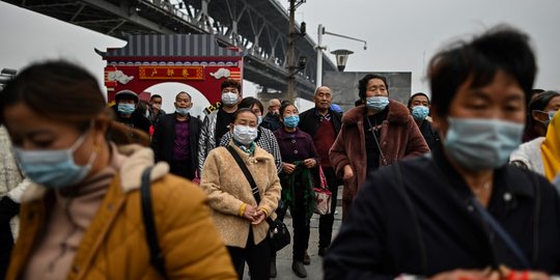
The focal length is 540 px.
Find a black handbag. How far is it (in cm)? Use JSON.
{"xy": [274, 225], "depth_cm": 348.9}
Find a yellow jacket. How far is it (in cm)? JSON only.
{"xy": [240, 192], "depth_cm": 335.9}
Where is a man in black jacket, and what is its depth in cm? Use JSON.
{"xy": [324, 144], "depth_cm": 493.0}
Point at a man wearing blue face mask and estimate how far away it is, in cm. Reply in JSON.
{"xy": [372, 137], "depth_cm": 374.6}
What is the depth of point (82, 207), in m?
1.976
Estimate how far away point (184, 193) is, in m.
1.951
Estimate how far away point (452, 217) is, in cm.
183.4
